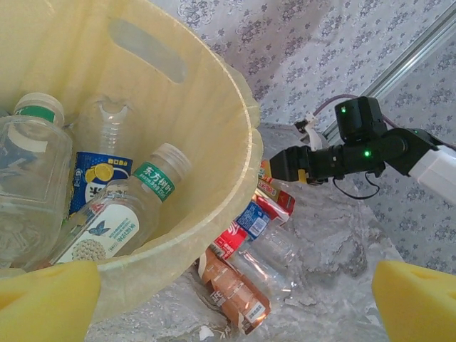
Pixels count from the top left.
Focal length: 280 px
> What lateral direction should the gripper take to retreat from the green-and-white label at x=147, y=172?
Right
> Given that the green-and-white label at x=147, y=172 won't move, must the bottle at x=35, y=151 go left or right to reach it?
Right
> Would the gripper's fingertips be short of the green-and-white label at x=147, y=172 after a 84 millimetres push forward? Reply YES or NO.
YES
